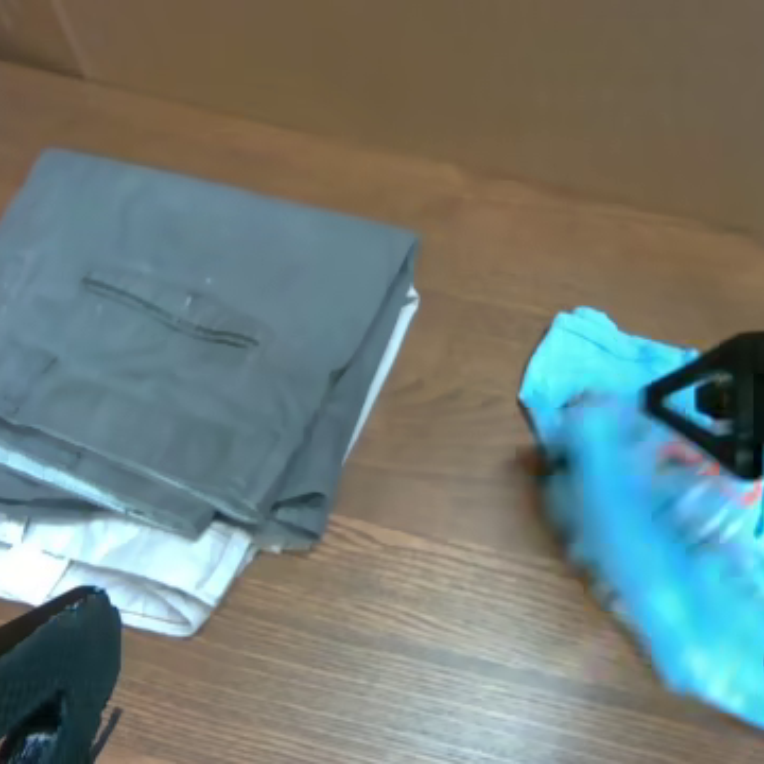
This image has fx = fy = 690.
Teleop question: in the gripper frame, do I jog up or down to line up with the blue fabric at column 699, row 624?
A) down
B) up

A)

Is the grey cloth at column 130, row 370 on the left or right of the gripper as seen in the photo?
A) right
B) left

B)

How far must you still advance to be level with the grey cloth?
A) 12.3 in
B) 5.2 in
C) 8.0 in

A)

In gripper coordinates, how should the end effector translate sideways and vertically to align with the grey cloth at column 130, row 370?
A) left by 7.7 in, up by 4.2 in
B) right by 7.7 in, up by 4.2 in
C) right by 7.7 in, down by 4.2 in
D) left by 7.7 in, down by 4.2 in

D)

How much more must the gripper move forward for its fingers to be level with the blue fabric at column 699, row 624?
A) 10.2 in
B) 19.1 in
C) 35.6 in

A)

